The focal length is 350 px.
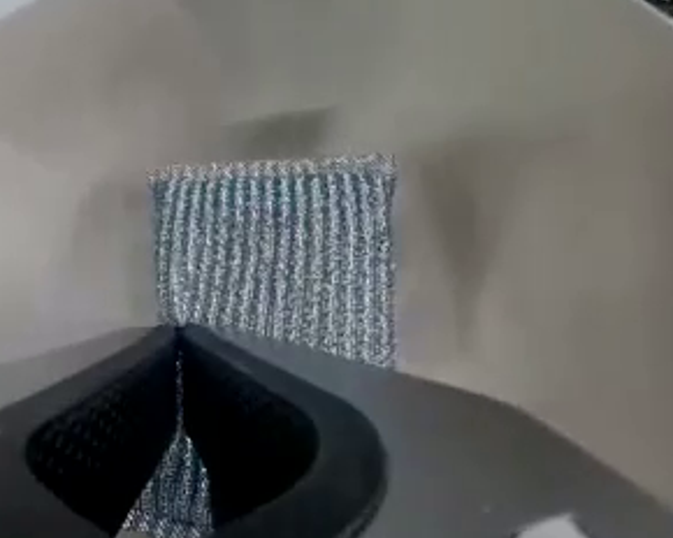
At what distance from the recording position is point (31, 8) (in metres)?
0.075

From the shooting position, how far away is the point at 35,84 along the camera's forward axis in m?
0.093

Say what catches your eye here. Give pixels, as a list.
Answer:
- scrubber (277, 253)

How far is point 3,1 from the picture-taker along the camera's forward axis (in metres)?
0.104

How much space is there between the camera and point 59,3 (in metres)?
0.081

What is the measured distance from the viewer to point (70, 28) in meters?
0.090
